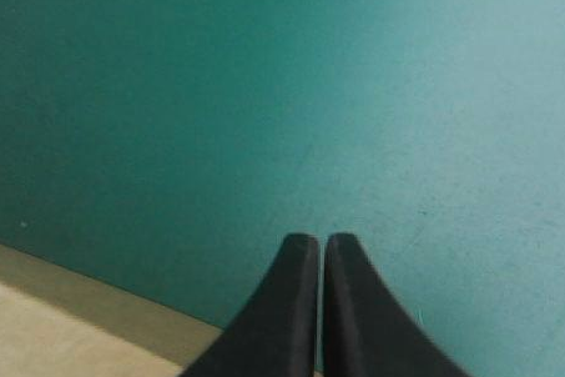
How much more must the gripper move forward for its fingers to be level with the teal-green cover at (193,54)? 30.4cm
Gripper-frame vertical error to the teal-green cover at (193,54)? 3.6cm down
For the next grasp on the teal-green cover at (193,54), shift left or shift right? left
